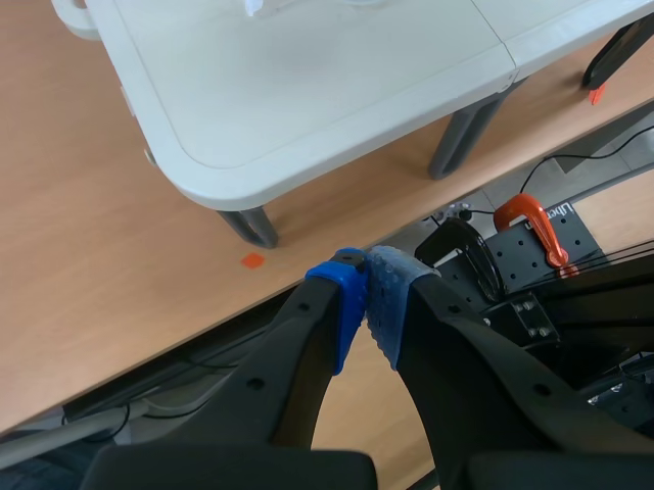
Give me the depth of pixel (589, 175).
Looks like 127.4 centimeters.
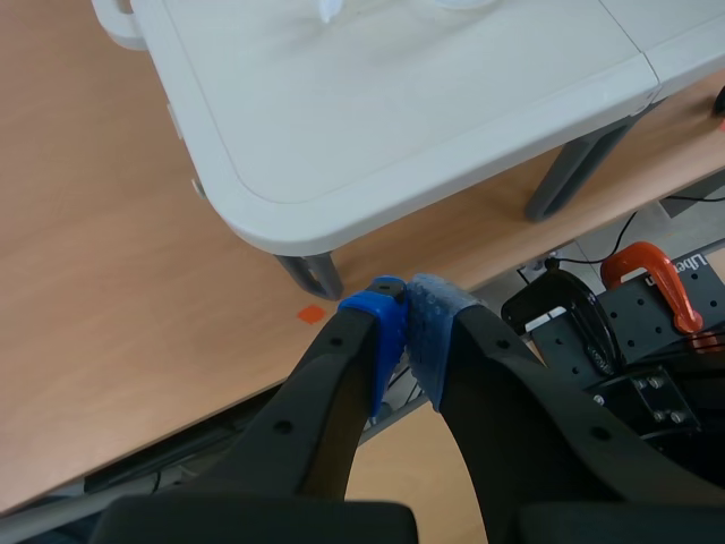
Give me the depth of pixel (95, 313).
Looks like 47.2 centimeters.
